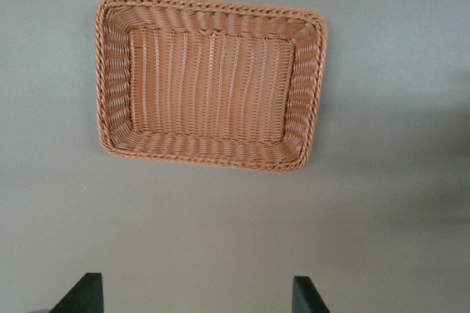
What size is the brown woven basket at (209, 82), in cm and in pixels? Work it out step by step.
True span ≈ 34.5 cm
Edge pixels: (97, 72), (319, 92)
Span in the image = √((319 − 97)² + (92 − 72)²) = 223 px
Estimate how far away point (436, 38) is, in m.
0.519
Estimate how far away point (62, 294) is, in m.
0.686
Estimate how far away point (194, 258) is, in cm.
65.0
